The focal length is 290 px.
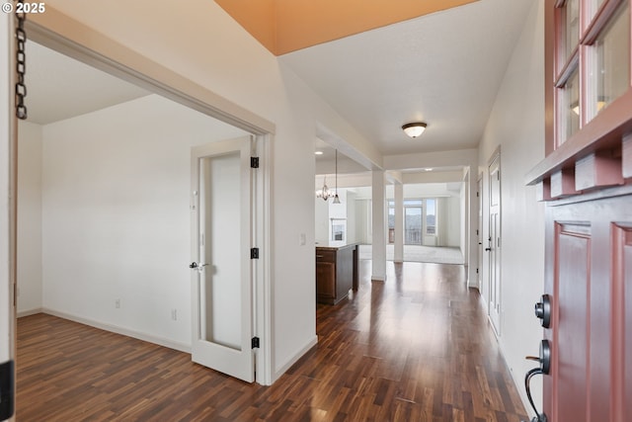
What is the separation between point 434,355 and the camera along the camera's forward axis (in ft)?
9.68

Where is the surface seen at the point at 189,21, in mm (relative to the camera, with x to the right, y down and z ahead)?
(-755, -1128, 1711)

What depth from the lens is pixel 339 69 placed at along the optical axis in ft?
8.97

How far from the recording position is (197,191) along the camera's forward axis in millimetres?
2803

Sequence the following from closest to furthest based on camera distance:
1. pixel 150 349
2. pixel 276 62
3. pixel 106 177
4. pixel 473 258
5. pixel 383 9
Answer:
1. pixel 383 9
2. pixel 276 62
3. pixel 150 349
4. pixel 106 177
5. pixel 473 258

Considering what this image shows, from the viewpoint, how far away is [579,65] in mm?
834

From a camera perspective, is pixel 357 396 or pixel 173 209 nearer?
pixel 357 396

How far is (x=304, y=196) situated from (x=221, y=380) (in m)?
1.85

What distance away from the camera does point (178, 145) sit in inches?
124

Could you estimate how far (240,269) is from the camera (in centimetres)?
259

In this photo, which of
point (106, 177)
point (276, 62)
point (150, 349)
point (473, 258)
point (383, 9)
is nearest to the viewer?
point (383, 9)

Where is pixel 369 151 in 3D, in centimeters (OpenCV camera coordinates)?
(102, -112, 543)

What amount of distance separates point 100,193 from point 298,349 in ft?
10.5

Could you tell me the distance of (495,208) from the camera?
350cm

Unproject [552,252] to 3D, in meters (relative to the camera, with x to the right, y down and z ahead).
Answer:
(0.72, 0.13, 0.87)

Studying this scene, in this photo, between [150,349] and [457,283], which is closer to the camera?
[150,349]

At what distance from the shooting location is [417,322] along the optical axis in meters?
3.87

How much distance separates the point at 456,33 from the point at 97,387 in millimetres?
4071

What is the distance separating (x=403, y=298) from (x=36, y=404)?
15.1 feet

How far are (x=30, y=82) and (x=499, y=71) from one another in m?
4.76

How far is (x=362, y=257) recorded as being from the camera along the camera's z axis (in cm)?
1058

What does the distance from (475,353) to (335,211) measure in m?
11.4
